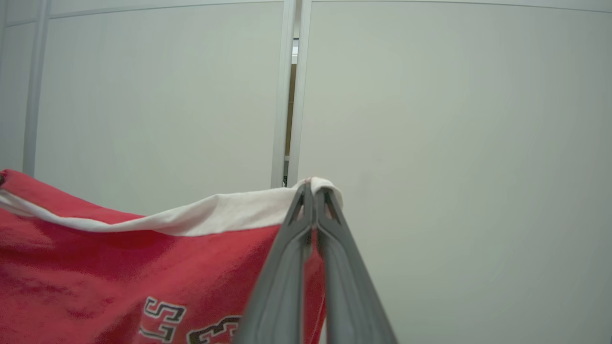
Looking through the camera, point column 359, row 162 is about six hundred ninety-eight millimetres away.
The distance of point column 447, row 209 from point column 553, row 82 is about four hundred forty-five millimetres.
Looking through the camera, point column 363, row 198 is about seven hundred millimetres away.
The z-distance from the camera to point column 553, row 82 is six hundred eight millimetres.
From the lens, point column 447, row 209 is about six hundred sixty-eight millimetres away.
Point column 103, row 242 lies at roughly one hundred fifty-nine millimetres from the camera.
